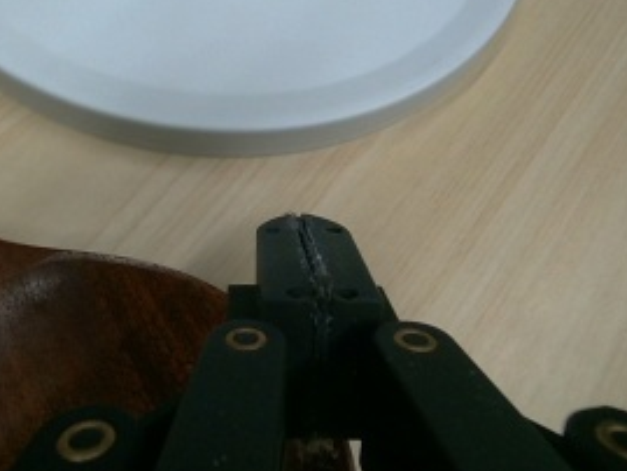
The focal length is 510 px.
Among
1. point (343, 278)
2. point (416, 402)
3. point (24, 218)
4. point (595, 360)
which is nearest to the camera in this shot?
point (416, 402)

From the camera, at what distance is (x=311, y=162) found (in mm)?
142

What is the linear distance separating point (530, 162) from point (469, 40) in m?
0.040

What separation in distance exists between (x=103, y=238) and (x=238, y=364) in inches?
2.87

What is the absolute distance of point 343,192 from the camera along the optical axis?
14.1cm

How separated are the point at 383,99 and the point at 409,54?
0.066 feet

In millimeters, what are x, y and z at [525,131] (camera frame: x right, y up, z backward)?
(63, 32, -161)

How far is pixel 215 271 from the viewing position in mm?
125

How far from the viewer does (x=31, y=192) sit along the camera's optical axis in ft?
0.399

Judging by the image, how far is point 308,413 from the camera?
8.0 cm

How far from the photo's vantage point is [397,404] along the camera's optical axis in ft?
0.217

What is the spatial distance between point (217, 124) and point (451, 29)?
0.260 feet

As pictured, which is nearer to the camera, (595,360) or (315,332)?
(315,332)

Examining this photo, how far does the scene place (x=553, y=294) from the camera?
144 mm

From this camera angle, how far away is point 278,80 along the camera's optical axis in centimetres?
13.7

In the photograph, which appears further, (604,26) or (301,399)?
(604,26)

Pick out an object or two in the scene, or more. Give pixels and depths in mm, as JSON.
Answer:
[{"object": "dark wooden spoon", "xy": [29, 343], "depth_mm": 85}]

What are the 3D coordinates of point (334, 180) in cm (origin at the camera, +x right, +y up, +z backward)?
(0.5, 1.5, -14.1)
